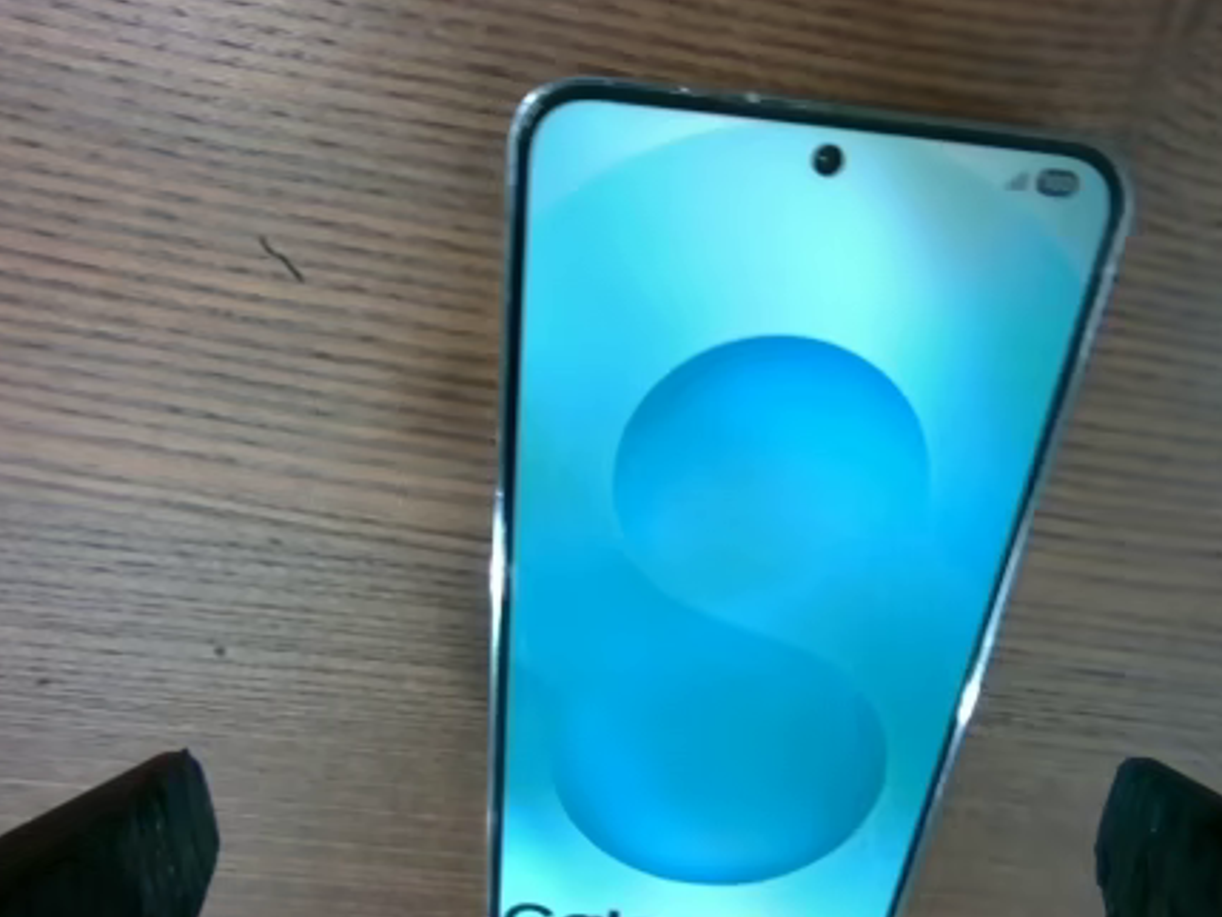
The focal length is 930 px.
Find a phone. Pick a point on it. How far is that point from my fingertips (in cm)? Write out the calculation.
Where the fingertips would meet: pixel (662, 805), depth ~ 9.5 cm
Phone: pixel (813, 274), depth ~ 10.6 cm
Ahead = object depth - fingertip depth = 10.6 - 9.5 = 1.1 cm
Right of the fingertips ~ 1.7 cm
Down from the fingertips ~ -5.7 cm
Straight-line distance = sqrt(ahead**2 + right**2 + down**2) = sqrt(1.1**2 + 1.7**2 + (-5.7)**2) = 6.0 cm
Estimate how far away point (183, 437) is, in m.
0.126
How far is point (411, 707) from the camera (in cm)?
14.7
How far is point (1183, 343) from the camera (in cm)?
12.2
